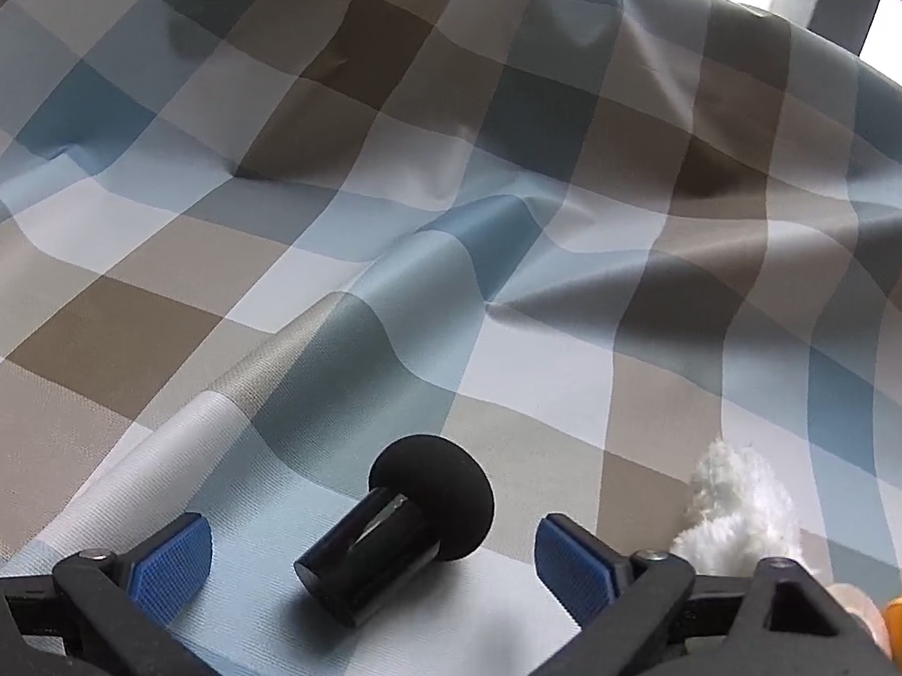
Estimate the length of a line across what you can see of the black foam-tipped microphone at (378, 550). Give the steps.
Real span: about 5.3 cm
Edge pixels: (323, 606), (471, 457)
Span in pixels = sqrt((471 - 323)^2 + (606 - 457)^2) = 210 px
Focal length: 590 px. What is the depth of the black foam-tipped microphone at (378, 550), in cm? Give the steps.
Distance = focal length * real span / span in pixels = 590 * 5.3 / 210 = 14.9 cm
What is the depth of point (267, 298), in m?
0.24
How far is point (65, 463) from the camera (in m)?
0.16
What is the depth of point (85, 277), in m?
0.23
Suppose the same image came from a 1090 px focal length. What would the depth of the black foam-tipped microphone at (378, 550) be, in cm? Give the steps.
Distance = focal length * real span / span in pixels = 1090 * 5.3 / 210 = 27.5 cm
